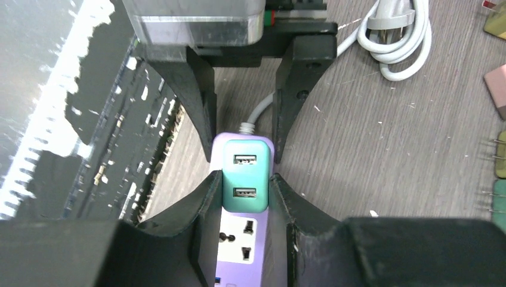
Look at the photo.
Q1. A lid slides in horizontally and hides the teal USB plug only after hiding the white strip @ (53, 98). From which side of the image does it enter: left or right?
A1. left

Q2. Would the white strip sit on the right once the photo is rotated through 180 degrees?
A2. yes

Q3. Which would a lidar pulse from the camera bounce back from later: the white strip or the teal USB plug?
A3. the white strip

Q4. If the teal USB plug were perfectly sharp in this shot, would any blur on the white strip come from it being in front of the focus or behind the focus?
A4. behind the focus

